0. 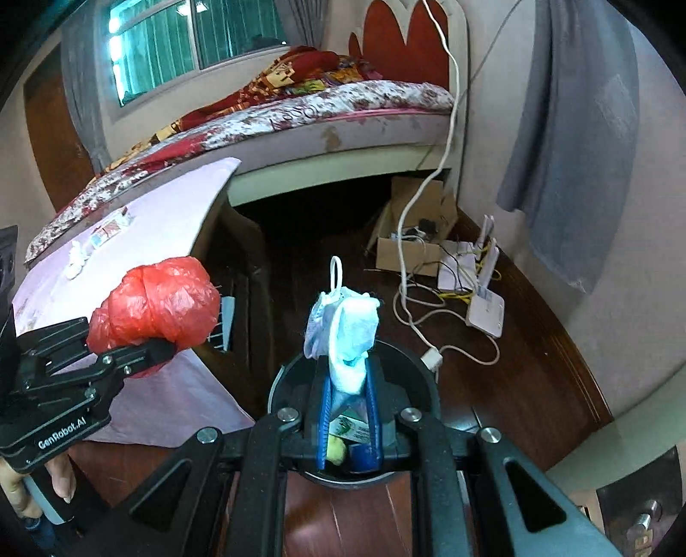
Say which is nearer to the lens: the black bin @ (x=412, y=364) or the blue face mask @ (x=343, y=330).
The blue face mask.

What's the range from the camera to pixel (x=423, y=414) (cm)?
Roughly 7.8 centimeters.

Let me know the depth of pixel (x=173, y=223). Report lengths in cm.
Roughly 34.6 centimeters.

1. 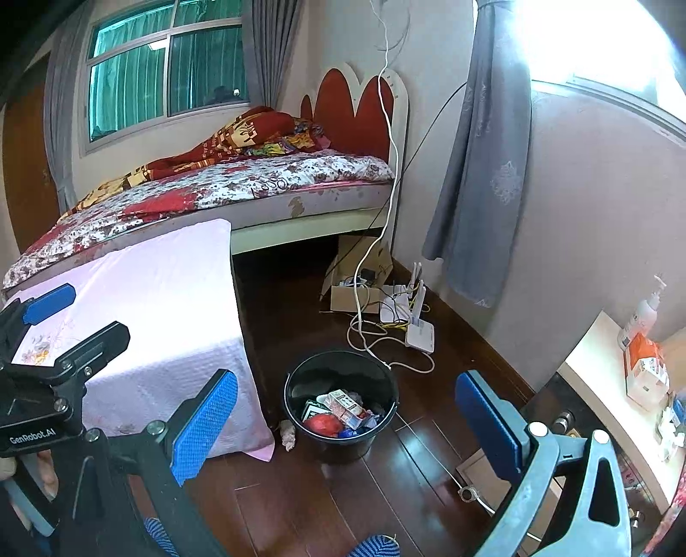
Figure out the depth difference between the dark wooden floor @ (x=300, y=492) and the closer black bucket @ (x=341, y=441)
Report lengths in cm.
Roughly 9.7 centimeters.

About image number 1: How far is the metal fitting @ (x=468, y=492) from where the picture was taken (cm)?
Roughly 48.8 centimeters.

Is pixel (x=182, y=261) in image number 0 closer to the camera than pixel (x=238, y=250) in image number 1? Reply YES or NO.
YES.

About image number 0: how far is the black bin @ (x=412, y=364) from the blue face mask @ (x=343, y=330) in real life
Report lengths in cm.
Roughly 30.7 centimeters.

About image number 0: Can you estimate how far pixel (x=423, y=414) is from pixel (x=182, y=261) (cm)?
Roughly 15.1 centimeters.

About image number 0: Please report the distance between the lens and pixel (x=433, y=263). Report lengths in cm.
Roughly 77.7 centimeters.

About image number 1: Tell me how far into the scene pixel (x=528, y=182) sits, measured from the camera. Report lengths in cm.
Roughly 56.0 centimeters.

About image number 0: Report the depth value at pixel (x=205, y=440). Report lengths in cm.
Roughly 6.1 centimeters.

